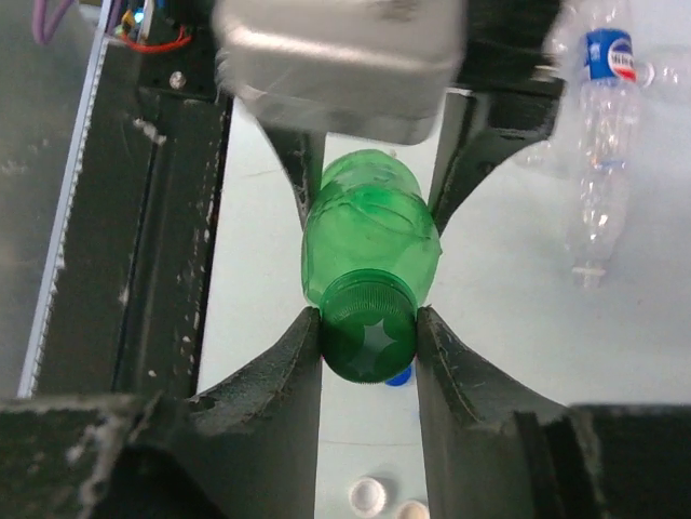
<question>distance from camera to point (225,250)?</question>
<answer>43.7 cm</answer>
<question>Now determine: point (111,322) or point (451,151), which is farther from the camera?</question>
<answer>point (111,322)</answer>
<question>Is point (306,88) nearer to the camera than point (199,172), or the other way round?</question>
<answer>point (306,88)</answer>
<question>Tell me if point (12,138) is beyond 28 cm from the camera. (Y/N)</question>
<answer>Y</answer>
